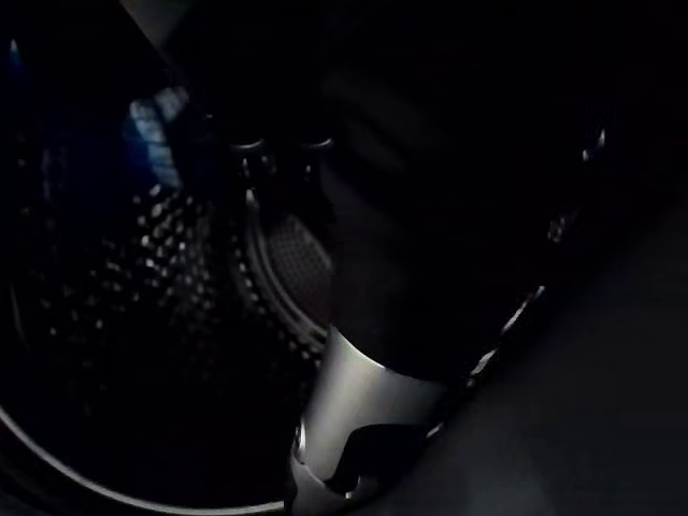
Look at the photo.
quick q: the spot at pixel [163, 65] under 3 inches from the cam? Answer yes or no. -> no
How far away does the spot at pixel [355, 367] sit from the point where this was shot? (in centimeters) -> 8.5 centimeters
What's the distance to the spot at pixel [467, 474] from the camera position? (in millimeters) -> 54 millimeters
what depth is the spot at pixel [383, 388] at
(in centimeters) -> 8.5 centimeters
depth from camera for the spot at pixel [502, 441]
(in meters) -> 0.060 meters
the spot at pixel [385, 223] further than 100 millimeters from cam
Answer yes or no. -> no
